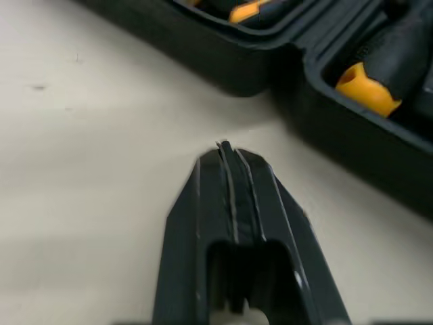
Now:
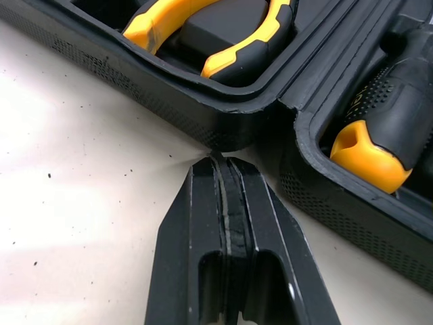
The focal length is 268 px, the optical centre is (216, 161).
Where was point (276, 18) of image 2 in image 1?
out of view
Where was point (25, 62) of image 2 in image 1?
[88, 25]
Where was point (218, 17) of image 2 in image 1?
out of view
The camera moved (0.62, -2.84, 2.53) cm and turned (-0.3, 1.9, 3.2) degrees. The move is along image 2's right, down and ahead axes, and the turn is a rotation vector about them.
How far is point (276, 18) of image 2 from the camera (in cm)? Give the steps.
In image 1: out of view, so can't triangulate
Depth by eye: about 10.4 cm
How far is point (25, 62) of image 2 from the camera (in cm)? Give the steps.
In image 1: (88, 25)
Lens distortion: small
With the camera's turn undone = (88, 25) rotated by (0.3, -1.9, -3.2) degrees = (69, 29)
Disparity in x = 69 - 25 = 44 px
Pixels from centre = 69 - 216 = -147 px
Depth = (focal length * move right - pixels from centre * move ahead) / disparity = (268 * 0.62 - (-147) * 2.53) / 44 = (166.16 - (-371.91)) / 44 = 538.07 / 44 = 12.2 cm
